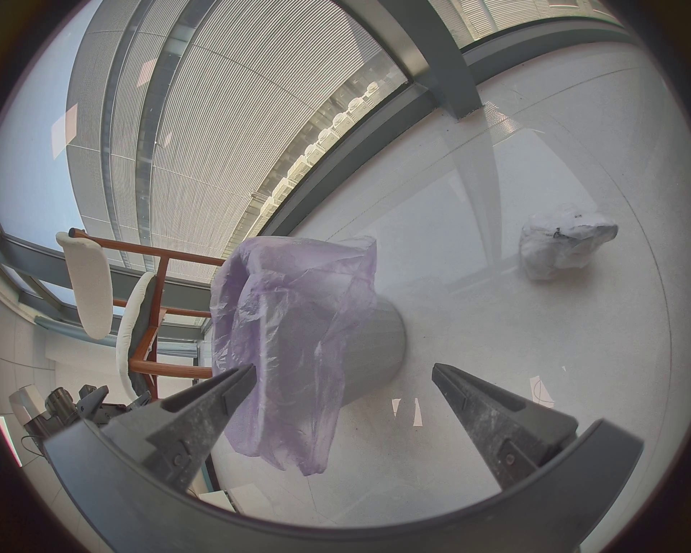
Query: Find the distance between the spot at (452, 360) and the spot at (499, 361). Answer in centimeters. Leave out the unit.
Result: 6.4
Query: Need to know the nearer one: the spot at (332, 145) or the spot at (400, 248).
Result: spot at (400, 248)
Query: How far does the camera sit from the spot at (499, 361) in centimeters? Leave out the unit.
Result: 18.4
Query: How far back from the lens is the spot at (326, 107) in centimeters? Leave out the unit.
Result: 35.2
